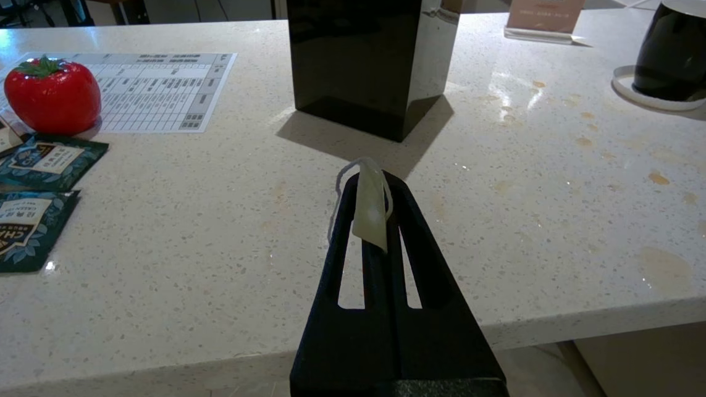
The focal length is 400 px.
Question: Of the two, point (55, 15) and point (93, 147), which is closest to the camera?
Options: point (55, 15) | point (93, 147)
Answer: point (93, 147)

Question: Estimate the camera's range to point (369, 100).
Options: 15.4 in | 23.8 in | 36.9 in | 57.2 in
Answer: 15.4 in

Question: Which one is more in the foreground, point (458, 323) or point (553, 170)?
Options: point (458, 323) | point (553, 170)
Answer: point (458, 323)

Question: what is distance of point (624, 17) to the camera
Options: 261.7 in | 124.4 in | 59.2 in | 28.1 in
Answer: 28.1 in

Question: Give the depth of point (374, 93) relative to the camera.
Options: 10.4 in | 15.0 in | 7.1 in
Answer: 15.0 in

